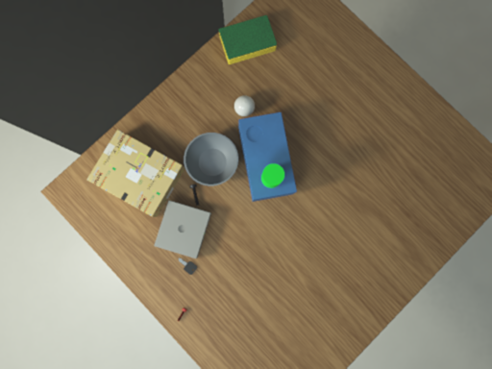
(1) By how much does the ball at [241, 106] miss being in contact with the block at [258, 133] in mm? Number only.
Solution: 17
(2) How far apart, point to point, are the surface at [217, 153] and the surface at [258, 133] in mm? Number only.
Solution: 104
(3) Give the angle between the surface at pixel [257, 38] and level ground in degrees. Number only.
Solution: 0
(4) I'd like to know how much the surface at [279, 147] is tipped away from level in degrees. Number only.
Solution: 0
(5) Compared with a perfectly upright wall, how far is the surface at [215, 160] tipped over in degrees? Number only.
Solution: 90
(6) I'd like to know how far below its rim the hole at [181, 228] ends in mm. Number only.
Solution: 4
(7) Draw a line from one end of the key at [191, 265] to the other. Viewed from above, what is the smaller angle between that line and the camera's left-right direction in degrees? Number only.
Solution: 38
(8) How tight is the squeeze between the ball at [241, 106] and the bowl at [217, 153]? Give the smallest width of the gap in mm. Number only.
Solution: 61
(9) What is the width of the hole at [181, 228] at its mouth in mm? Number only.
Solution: 15
